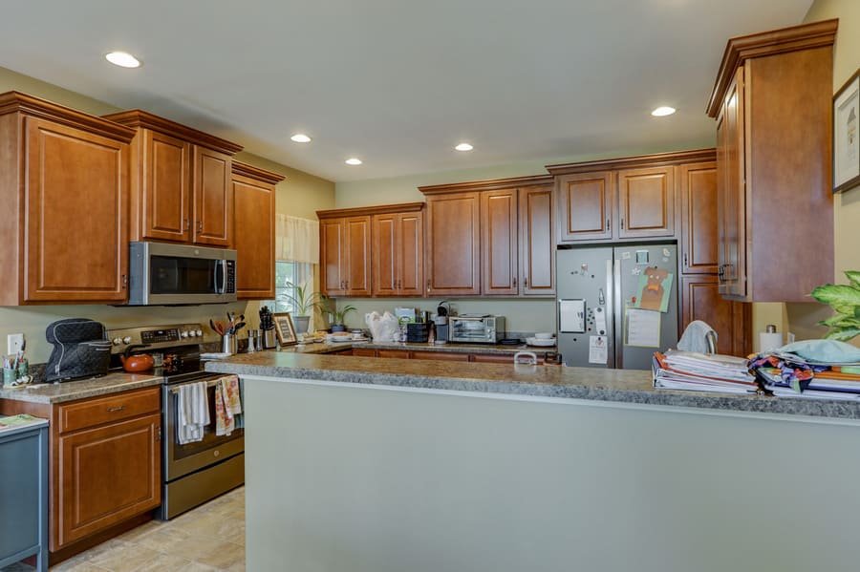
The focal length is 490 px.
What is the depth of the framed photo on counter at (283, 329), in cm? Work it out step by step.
Edges: (281, 312), (289, 345)
Actual size ≈ 32.1 cm
Size in pixels = sqrt((289 - 281)^2 + (345 - 312)^2) = 34 px
Depth = focal length * actual size / size in pixels = 490 * 32.1 / 34 = 462.6 cm
